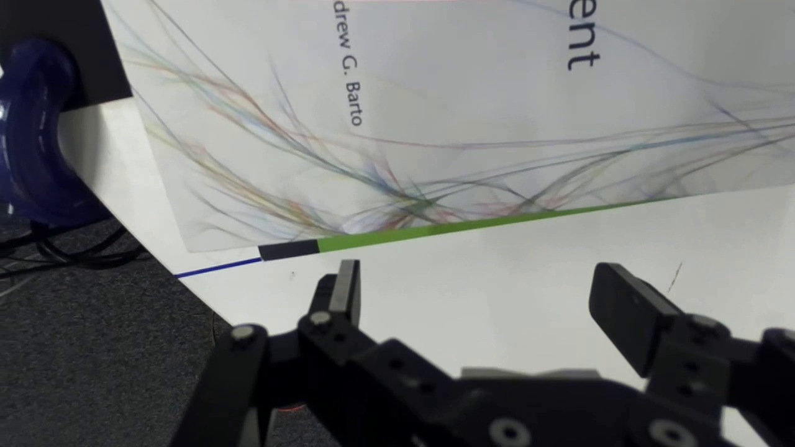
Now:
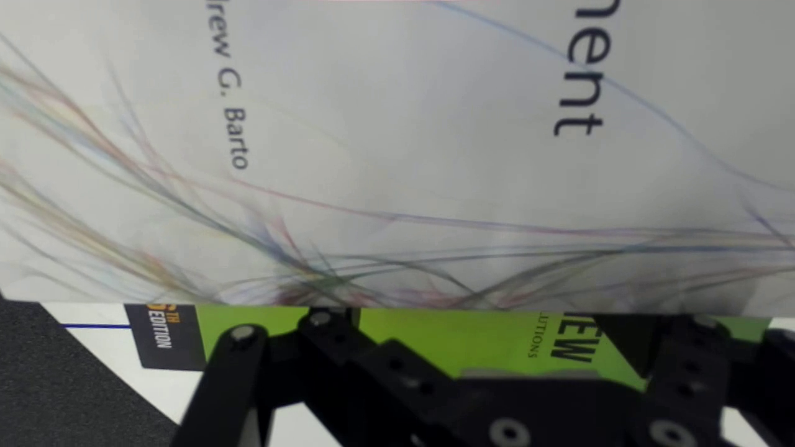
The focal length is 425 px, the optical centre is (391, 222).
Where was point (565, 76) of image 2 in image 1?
moved
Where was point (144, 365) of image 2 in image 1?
[263, 257]
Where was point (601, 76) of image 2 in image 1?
moved
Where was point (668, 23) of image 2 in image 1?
out of view
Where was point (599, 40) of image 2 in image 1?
moved
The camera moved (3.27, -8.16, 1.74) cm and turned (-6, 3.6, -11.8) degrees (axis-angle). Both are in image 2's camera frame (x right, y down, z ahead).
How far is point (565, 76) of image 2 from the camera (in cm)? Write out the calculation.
Match in image 1: it moved, so can't triangulate
Estimated depth: about 9.1 cm
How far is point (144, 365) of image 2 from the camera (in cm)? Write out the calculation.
Match in image 1: (263, 257)
Lens distortion: small
Corrected for the turn = (263, 257) rotated by (6, -3.6, 11.8) degrees = (233, 183)
Parallax in y = 183 - 365 = -182 px
Pixels from centre = 183 - 222 = -39 px
Depth = (focal length * move down - pixels from centre * move ahead) / parallax = (425 * (-8.16) - (-39) * 1.74) / (-182) = (-3468 - (-67.86)) / (-182) = -3400.14 / (-182) = 18.7 cm
